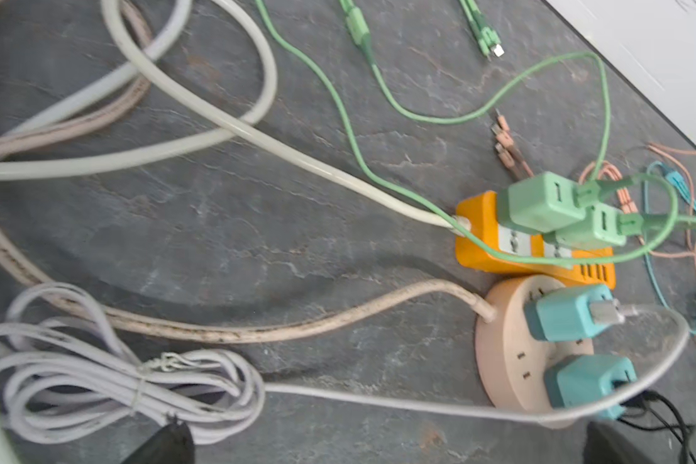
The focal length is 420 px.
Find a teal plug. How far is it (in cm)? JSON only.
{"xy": [587, 376], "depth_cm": 27.4}
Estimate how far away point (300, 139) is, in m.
0.272
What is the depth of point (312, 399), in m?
0.237
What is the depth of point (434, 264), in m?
0.305
